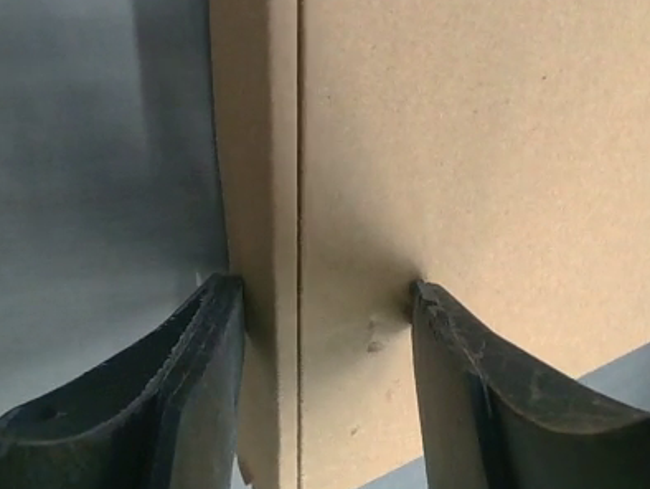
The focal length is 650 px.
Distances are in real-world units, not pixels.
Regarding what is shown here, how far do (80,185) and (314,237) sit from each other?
0.157ft

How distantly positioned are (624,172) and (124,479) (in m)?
0.151

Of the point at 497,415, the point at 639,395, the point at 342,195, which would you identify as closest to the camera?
the point at 497,415

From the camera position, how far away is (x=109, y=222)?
0.136 m

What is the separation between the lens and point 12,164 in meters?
0.121

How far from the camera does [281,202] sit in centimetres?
11.9

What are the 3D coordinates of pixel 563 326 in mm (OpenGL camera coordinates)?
(70, -24, -188)

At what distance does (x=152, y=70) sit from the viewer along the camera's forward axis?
12.6 cm

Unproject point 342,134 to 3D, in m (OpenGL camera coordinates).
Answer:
(0.003, 0.020, -0.118)

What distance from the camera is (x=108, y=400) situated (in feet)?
0.265

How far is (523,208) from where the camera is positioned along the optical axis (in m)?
0.155

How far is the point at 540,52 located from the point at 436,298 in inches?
2.24

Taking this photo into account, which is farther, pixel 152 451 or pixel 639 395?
pixel 639 395

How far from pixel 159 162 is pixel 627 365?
0.799ft

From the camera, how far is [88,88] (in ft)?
0.399

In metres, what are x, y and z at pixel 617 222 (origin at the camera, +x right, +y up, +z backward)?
(0.083, 0.006, -0.180)

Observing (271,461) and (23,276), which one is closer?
(23,276)

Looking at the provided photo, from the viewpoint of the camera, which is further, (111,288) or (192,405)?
(111,288)

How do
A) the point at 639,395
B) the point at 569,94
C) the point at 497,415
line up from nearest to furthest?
the point at 497,415 < the point at 569,94 < the point at 639,395

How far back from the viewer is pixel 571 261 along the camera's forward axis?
176 mm

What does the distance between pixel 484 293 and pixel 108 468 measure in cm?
11.6

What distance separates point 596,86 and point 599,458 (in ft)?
0.406

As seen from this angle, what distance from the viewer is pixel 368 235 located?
0.433ft
